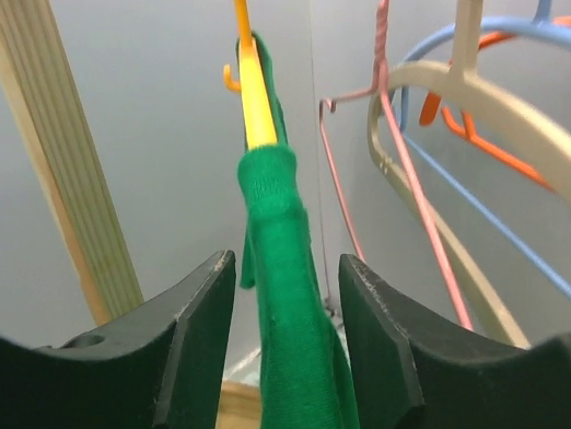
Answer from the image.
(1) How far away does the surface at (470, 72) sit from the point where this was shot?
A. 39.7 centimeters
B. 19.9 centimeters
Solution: B.
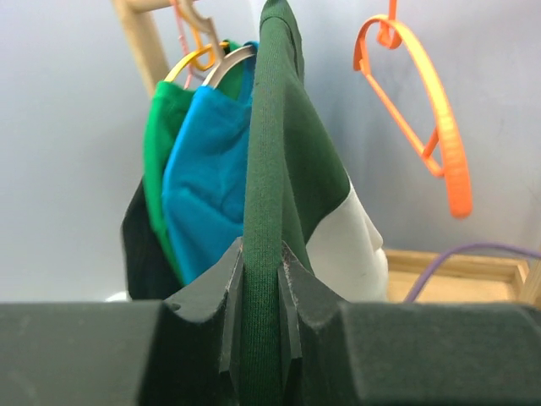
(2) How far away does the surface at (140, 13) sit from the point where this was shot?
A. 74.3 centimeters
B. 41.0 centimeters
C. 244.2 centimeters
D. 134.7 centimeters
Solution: B.
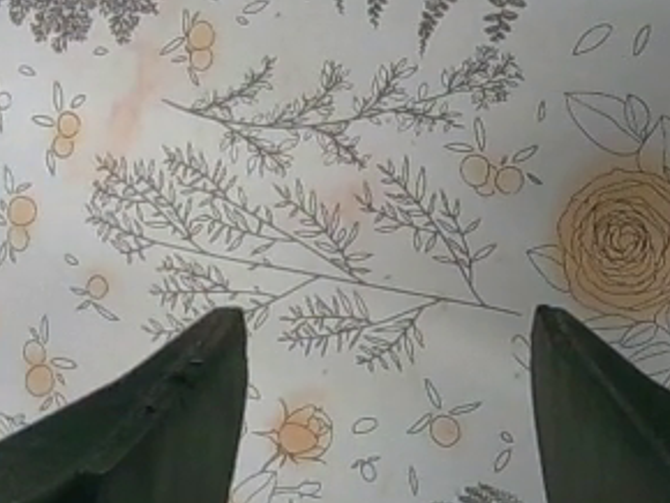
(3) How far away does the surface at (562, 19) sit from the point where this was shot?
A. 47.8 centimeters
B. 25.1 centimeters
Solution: B.
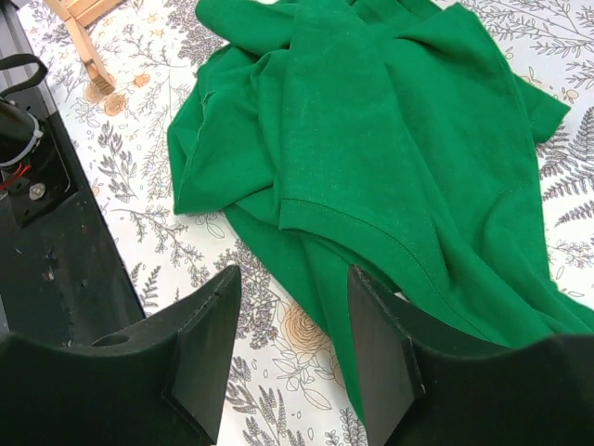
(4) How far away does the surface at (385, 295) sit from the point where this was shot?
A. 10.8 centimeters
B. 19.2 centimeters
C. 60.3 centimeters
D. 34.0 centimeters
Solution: A.
